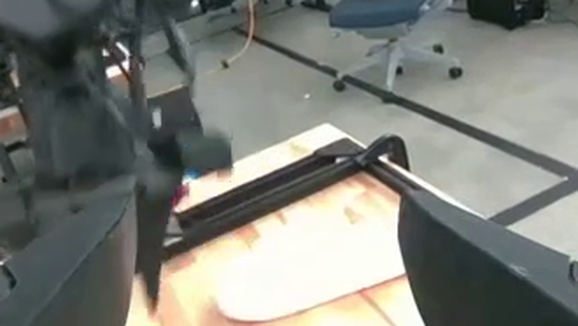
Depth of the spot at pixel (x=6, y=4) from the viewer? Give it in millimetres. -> Depth: 270 millimetres.
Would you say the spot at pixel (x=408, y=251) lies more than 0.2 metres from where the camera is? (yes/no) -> No
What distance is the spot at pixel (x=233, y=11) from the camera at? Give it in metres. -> That's 5.367 metres.
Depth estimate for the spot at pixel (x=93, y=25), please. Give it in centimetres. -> The spot at pixel (x=93, y=25) sits about 29.5 centimetres away.
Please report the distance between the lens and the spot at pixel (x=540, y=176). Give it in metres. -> Maybe 2.345 metres.
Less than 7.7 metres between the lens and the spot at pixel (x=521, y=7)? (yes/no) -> Yes
